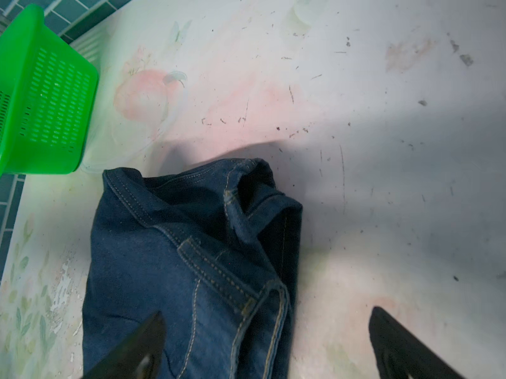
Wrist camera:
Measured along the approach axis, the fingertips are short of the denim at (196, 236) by 6 cm.
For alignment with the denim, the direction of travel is left.
